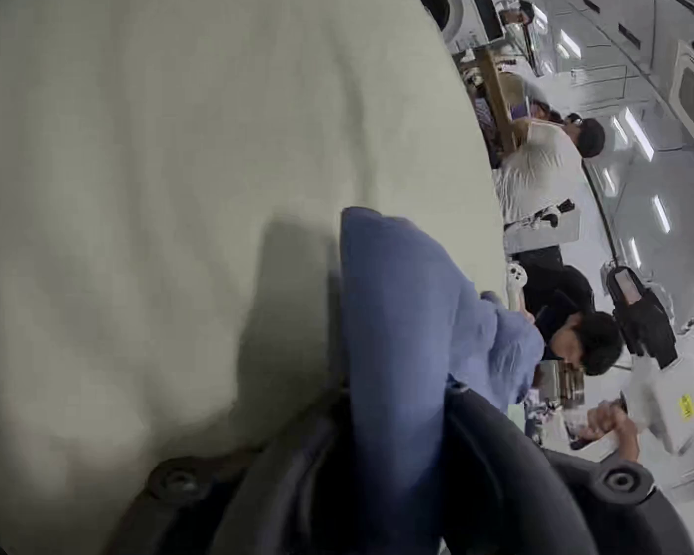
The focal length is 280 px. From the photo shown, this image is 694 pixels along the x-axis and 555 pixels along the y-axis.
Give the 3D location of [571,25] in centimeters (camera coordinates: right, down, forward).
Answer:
(553.8, -653.9, 353.3)

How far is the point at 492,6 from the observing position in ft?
2.31

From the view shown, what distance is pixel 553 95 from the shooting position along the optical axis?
4.13m

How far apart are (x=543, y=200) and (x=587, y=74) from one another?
20.735 feet

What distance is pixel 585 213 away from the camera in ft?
17.86

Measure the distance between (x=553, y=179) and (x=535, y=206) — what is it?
0.633 feet

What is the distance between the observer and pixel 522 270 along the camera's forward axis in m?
0.62

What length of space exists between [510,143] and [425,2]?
1026mm

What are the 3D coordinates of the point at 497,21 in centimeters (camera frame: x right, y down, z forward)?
(62.3, -115.5, 76.8)

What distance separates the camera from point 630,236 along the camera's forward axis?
4.64 meters

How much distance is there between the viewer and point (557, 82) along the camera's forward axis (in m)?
4.03

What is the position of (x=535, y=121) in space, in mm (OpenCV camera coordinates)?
(1053, -887, 1179)

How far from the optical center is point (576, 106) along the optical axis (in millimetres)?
4109

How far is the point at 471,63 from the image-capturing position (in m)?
1.05

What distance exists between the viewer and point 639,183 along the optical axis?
409.5 centimetres
